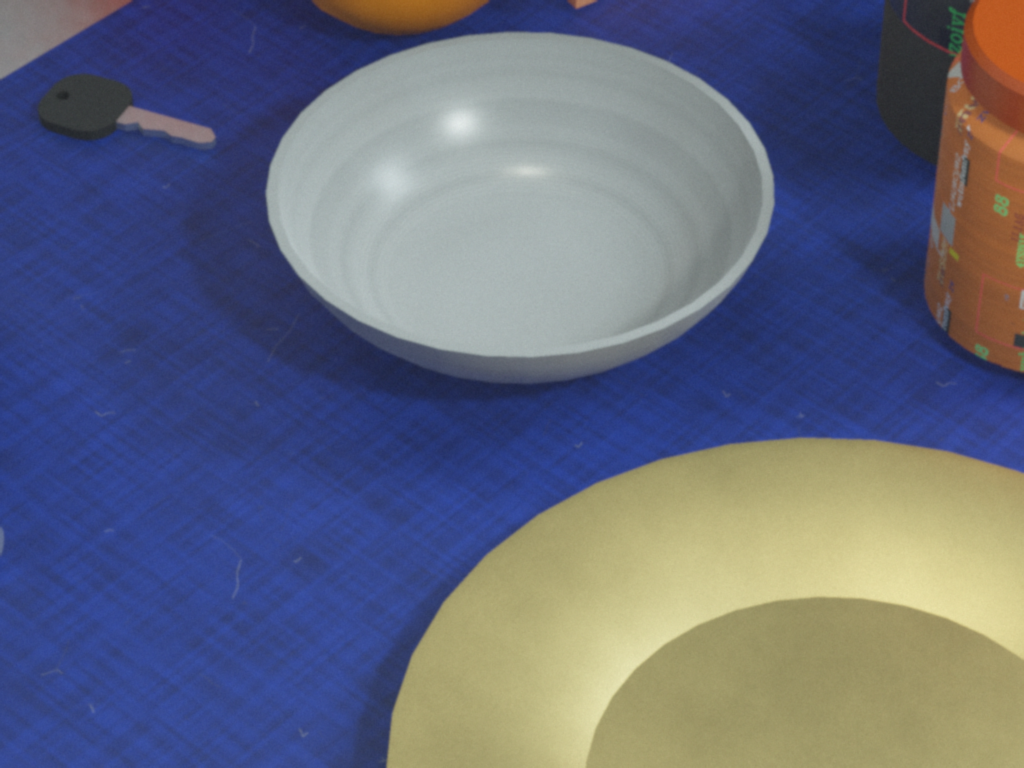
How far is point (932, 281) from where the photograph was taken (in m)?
0.821

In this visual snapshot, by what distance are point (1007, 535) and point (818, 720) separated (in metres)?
0.073

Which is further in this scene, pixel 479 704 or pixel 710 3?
pixel 710 3

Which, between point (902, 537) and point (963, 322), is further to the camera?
point (963, 322)

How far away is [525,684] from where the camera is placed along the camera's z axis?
2.376ft

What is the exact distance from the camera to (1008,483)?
0.767 meters

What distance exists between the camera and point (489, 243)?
851 mm

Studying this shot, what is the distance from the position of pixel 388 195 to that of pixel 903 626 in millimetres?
204

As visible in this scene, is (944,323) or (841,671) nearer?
(841,671)

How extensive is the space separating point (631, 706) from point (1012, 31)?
7.76 inches

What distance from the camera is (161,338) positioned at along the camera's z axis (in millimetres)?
829

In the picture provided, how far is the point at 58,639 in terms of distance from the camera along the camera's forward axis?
0.750m

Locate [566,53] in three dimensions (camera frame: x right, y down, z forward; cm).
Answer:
(1.5, -9.4, 86.5)

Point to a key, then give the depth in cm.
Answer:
(109, 112), 89.5 cm

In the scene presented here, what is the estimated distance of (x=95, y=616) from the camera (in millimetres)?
755

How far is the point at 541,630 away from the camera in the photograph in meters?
0.736

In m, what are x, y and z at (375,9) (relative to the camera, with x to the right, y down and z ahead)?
(-0.040, -0.110, 0.896)

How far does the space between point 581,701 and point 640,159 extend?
19.4cm
